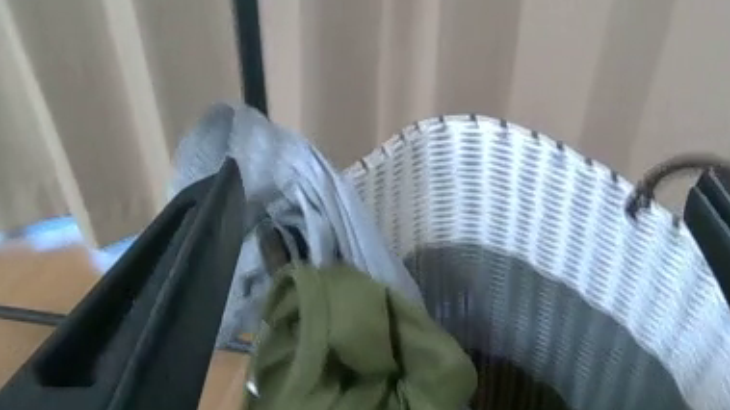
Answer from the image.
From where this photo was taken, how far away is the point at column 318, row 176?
395 millimetres.
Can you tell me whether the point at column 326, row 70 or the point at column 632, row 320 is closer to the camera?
The point at column 632, row 320.
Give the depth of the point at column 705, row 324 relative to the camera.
432 millimetres.
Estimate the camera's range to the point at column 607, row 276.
539 millimetres.
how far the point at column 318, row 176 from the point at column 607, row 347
330 millimetres.
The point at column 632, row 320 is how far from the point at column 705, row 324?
87 millimetres.
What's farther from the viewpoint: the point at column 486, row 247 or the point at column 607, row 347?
The point at column 486, row 247.
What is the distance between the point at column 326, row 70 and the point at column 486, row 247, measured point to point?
297 millimetres.
